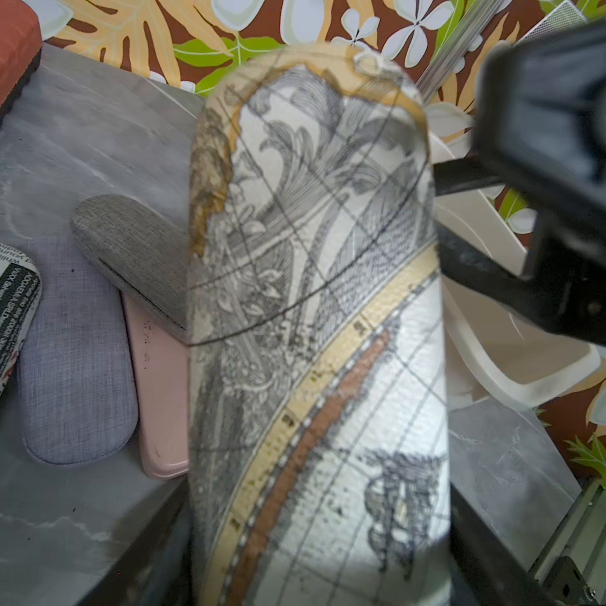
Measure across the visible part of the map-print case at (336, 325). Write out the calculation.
Real span ~ 5.6 cm
Opposite edges: (188, 327), (442, 324)
Span in the image = sqrt((442 - 188)**2 + (327 - 324)**2) = 254 px
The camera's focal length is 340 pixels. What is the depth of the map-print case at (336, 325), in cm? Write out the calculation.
Distance from the camera = focal length * real span / span in the image = 340 * 5.6 / 254 = 7.5 cm
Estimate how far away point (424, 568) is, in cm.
6.7
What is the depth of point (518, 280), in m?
0.126
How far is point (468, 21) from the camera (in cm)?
64.9
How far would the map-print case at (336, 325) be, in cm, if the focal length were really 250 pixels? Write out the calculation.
Distance from the camera = focal length * real span / span in the image = 250 * 5.6 / 254 = 5.5 cm
